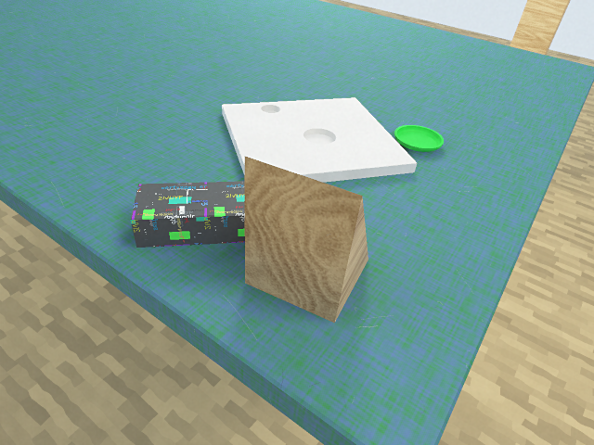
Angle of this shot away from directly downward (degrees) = 51
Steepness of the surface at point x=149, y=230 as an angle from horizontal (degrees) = 90
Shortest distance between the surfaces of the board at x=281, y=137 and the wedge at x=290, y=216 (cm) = 6.3
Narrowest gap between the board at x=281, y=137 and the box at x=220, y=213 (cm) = 2.8
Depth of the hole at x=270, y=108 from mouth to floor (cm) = 0.8
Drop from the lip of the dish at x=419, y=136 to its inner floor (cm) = 0.7
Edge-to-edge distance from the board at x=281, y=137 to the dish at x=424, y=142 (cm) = 0.8
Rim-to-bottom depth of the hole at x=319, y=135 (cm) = 0.7
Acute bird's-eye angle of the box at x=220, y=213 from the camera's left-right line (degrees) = 9
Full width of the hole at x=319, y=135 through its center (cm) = 3.7
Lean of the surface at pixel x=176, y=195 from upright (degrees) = 90
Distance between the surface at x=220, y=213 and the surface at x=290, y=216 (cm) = 9.1
